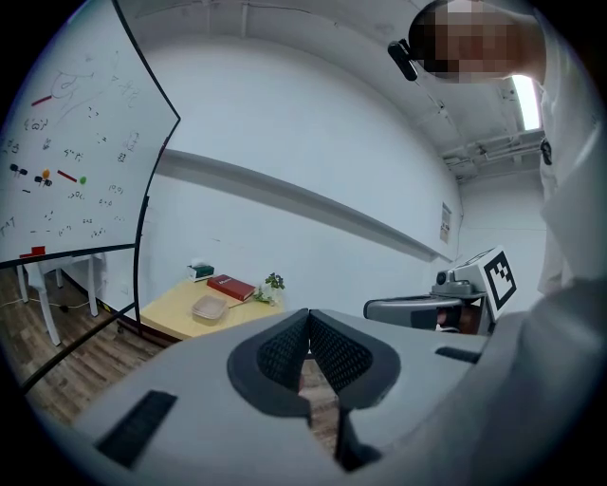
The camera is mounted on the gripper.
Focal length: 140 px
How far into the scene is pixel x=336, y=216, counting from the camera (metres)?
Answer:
1.137 metres
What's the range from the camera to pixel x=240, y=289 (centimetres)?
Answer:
75.2 centimetres
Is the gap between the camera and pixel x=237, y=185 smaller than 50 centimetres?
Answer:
Nope
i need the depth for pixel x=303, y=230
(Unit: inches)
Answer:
41.8 inches
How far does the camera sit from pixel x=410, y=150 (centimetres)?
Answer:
124.0 centimetres
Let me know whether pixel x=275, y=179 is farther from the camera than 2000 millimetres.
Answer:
Nope
